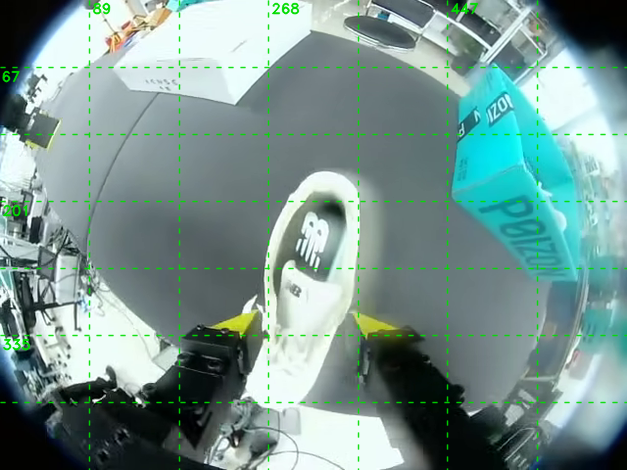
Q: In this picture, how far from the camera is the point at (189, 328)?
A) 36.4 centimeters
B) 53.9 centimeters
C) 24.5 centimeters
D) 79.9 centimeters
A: C) 24.5 centimeters
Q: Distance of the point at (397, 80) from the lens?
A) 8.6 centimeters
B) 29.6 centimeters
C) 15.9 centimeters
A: B) 29.6 centimeters
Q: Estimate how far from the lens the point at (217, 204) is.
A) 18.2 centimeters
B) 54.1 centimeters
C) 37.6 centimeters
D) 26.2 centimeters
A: D) 26.2 centimeters
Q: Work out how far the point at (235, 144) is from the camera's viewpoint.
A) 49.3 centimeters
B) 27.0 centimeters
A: B) 27.0 centimeters
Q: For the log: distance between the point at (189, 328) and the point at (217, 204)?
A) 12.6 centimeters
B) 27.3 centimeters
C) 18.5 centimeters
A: C) 18.5 centimeters
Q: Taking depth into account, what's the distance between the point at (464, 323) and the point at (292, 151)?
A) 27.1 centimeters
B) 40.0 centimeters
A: B) 40.0 centimeters
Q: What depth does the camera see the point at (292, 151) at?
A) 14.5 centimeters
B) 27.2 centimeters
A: B) 27.2 centimeters
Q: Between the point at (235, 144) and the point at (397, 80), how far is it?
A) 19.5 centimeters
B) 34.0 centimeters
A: B) 34.0 centimeters
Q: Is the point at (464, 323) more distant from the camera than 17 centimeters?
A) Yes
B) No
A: A) Yes
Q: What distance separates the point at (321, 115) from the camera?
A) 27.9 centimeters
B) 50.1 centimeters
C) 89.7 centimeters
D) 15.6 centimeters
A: A) 27.9 centimeters
